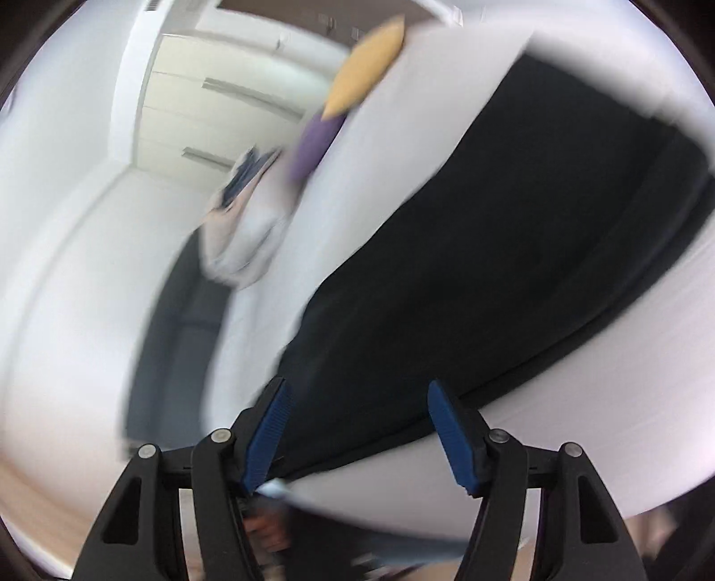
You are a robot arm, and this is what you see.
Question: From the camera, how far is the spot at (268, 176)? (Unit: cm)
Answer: 111.1

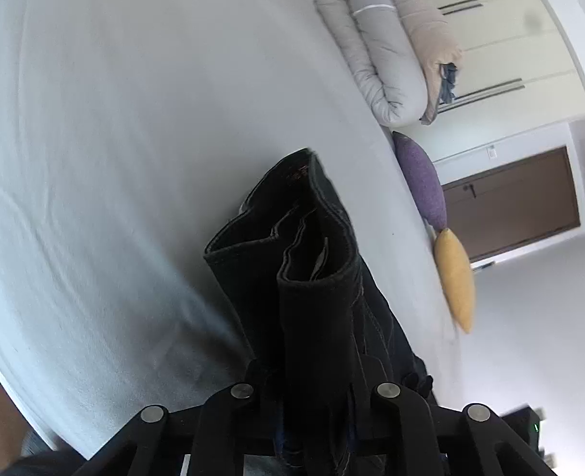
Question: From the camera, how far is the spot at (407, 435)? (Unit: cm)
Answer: 5.6

